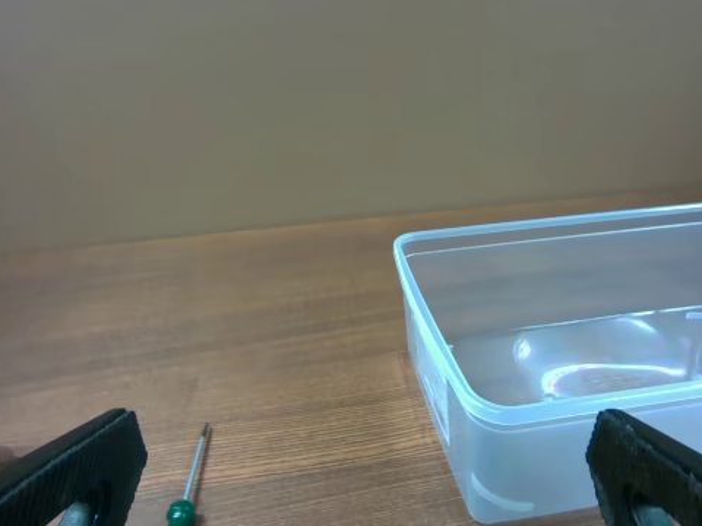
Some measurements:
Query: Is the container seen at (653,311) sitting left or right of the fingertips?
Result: right
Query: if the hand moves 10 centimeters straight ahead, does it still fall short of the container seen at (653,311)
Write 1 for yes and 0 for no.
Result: 1
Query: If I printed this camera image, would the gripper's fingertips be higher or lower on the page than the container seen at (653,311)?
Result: lower
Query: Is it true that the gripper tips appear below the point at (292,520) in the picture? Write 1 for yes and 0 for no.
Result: 0
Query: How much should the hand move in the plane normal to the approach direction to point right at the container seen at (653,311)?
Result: 24.1 centimeters right and 14.1 centimeters down
